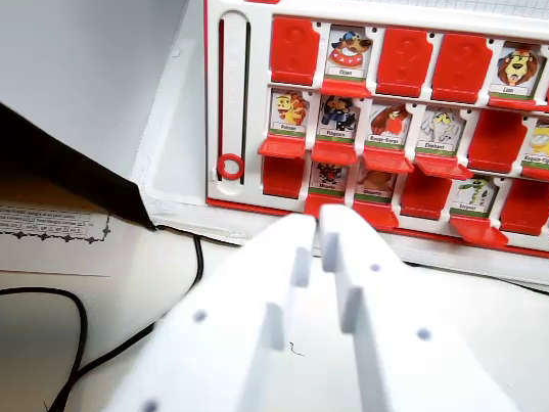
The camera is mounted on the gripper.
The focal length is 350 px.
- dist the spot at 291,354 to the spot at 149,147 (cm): 19.3
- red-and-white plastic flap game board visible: YES
